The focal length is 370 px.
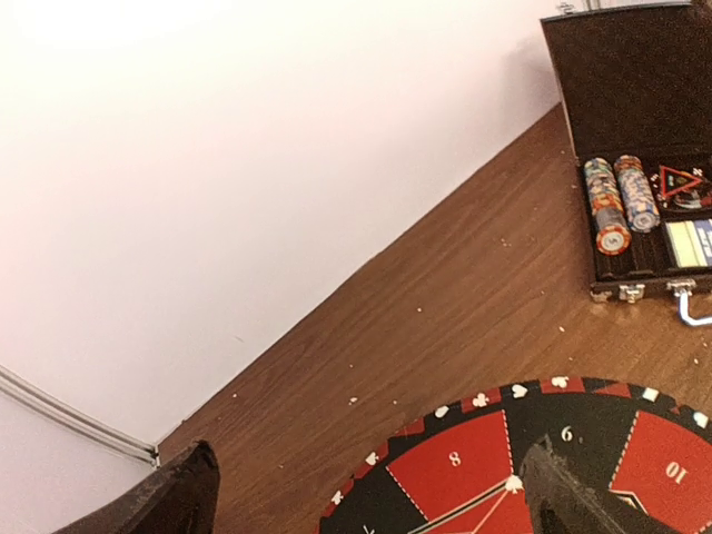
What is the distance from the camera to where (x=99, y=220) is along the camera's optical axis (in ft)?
1.234

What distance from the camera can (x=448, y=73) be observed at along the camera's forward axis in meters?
0.483

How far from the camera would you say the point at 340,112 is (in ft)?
1.478

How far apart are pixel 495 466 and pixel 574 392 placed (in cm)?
10.4

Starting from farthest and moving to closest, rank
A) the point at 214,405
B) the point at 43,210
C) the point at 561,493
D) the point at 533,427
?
1. the point at 214,405
2. the point at 43,210
3. the point at 533,427
4. the point at 561,493

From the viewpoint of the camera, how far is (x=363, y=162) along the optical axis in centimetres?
49.8

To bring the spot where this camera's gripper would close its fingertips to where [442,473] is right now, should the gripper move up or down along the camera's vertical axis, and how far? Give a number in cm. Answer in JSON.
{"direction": "down", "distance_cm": 13.8}

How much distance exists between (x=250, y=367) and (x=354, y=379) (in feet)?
0.639

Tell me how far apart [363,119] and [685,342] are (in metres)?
0.464

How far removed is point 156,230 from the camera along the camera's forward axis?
417 mm

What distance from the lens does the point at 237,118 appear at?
398 mm

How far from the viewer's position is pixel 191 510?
7.8cm

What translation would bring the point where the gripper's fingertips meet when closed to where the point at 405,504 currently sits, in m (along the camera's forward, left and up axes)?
(0.230, -0.037, -0.171)

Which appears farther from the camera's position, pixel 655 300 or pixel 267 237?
pixel 267 237

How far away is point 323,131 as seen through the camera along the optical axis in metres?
0.453

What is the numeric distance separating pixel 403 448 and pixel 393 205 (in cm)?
34.4

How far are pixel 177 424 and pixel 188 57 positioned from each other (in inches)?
22.48

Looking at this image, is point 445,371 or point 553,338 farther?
point 445,371

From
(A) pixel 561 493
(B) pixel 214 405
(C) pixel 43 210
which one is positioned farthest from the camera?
(B) pixel 214 405

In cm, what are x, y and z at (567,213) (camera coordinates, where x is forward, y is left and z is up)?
(44.2, -26.6, 8.6)

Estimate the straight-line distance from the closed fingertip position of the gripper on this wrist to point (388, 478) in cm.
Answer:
29.9

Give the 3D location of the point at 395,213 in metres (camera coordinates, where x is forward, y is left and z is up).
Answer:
(0.561, -0.044, 0.099)

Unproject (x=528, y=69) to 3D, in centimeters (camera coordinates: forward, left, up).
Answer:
(53.4, -27.9, 35.8)

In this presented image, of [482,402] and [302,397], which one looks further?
[302,397]

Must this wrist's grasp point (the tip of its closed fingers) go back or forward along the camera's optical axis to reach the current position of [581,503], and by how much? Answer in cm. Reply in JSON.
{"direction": "back", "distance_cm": 3.3}

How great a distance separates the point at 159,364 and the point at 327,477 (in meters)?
0.315

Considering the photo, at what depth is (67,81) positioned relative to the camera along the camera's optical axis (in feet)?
0.927
